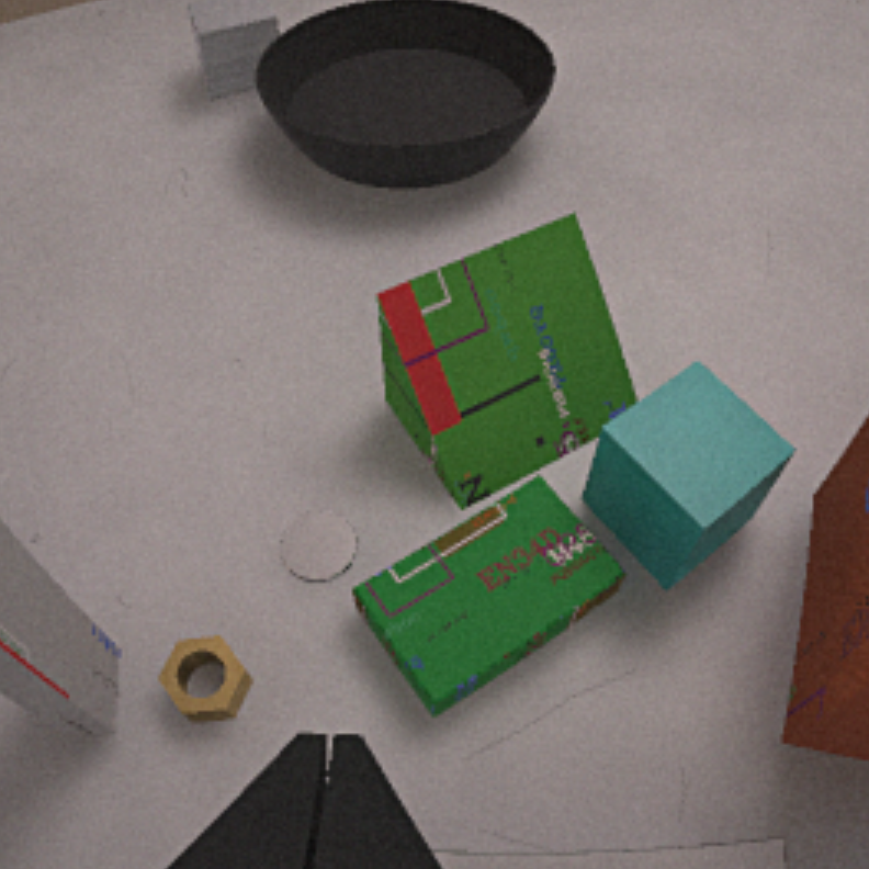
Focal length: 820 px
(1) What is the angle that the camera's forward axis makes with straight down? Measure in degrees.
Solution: 34
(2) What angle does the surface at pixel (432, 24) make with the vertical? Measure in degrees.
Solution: 23
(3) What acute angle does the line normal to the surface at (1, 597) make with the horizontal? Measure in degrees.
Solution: 0
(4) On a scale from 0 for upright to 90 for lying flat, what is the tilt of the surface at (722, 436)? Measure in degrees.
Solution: 90
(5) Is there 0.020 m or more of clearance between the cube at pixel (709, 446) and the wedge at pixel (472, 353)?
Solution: nope
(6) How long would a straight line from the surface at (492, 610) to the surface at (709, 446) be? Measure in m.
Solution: 0.067
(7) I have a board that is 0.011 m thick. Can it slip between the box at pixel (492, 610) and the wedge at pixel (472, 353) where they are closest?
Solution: nope
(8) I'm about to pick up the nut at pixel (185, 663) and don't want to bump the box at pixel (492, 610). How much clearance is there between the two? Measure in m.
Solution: 0.033
